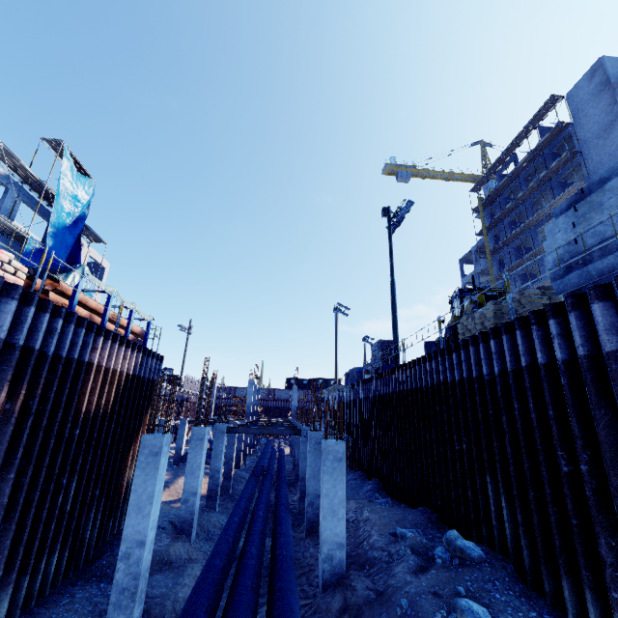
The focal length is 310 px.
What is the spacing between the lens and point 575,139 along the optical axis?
33.1 m

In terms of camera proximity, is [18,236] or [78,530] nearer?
[78,530]

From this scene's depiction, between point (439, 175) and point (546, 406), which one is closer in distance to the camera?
point (546, 406)

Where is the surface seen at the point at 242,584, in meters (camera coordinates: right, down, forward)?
(-1.42, 5.91, 6.62)

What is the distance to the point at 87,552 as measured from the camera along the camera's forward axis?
33.6 feet

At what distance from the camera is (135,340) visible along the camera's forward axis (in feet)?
47.4

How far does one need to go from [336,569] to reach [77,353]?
9207mm

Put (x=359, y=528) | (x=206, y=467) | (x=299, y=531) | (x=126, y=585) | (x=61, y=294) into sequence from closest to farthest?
(x=126, y=585) < (x=61, y=294) < (x=359, y=528) < (x=299, y=531) < (x=206, y=467)

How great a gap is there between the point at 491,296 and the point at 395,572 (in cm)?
1113

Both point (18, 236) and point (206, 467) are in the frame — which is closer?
point (18, 236)

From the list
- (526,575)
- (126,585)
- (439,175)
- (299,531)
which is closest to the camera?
(526,575)

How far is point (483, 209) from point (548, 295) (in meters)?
46.0

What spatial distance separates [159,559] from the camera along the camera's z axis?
1028 cm

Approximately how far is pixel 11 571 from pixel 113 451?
13.7ft

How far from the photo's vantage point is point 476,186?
48656mm

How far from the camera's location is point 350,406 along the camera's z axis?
2602 centimetres

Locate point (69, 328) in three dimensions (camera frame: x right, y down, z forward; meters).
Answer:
(-6.70, 0.55, 8.63)

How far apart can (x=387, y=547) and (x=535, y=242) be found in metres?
41.0

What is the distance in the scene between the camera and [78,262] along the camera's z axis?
24.2m

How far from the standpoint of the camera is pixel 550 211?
1388 inches

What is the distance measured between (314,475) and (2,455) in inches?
395

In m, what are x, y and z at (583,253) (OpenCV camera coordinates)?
(6.06, -1.23, 6.82)

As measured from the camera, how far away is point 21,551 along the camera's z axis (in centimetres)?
745
